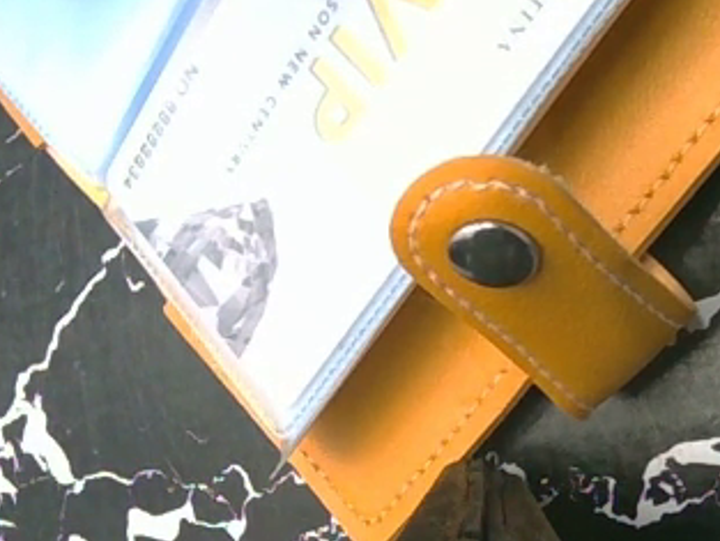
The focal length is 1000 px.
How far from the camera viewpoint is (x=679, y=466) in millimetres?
133

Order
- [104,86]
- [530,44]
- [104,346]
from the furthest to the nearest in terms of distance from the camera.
[104,346] > [104,86] > [530,44]

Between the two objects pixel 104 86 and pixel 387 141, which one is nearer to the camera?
pixel 387 141

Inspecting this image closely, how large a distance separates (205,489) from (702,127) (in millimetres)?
110

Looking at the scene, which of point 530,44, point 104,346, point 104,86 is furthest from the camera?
point 104,346

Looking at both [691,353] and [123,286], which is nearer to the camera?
[691,353]

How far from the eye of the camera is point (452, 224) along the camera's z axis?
109mm

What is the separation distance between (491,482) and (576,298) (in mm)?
36

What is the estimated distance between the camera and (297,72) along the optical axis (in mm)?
150

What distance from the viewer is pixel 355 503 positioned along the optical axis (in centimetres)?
15.7

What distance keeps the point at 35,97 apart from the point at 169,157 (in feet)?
0.130

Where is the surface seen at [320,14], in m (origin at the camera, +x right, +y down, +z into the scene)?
(-0.005, -0.036, 0.147)

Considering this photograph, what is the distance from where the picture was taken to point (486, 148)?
0.430 ft

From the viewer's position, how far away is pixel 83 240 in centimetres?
20.2

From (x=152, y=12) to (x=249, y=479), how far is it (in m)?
0.080

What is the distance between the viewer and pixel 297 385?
15.0 cm

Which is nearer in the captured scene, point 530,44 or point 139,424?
point 530,44

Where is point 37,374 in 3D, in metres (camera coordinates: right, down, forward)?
(-0.064, 0.022, 0.211)

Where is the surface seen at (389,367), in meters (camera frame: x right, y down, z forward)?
(0.005, 0.015, 0.151)

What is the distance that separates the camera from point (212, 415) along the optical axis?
183 millimetres

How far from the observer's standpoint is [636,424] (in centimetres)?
13.6

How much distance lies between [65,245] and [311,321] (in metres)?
0.076

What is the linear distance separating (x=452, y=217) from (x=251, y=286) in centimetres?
5.3
